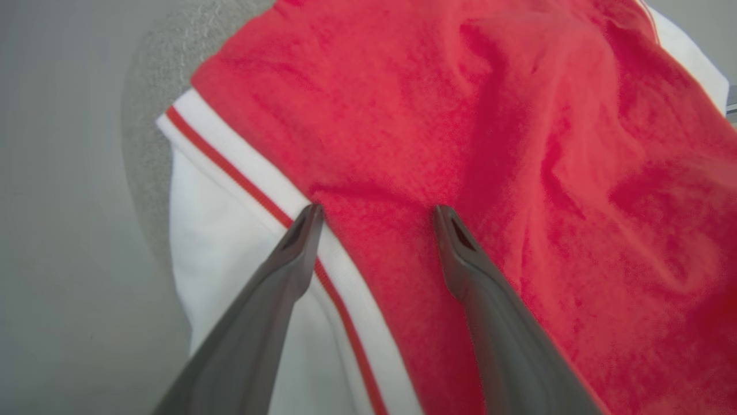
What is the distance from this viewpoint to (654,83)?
15.4 cm

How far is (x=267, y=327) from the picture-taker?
0.065 meters

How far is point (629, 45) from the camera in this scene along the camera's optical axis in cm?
15.9

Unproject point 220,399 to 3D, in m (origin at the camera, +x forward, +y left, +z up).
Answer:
(0.051, 0.028, -0.038)

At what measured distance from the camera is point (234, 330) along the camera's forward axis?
2.39 inches

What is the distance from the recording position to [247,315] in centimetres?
6.4

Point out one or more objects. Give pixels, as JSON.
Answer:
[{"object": "red cloth", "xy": [489, 114]}]

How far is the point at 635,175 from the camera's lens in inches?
5.57

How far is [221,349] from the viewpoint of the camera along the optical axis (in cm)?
5.7

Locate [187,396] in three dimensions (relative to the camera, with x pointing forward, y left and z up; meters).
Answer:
(0.049, 0.033, -0.036)

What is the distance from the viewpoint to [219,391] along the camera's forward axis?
5.2cm
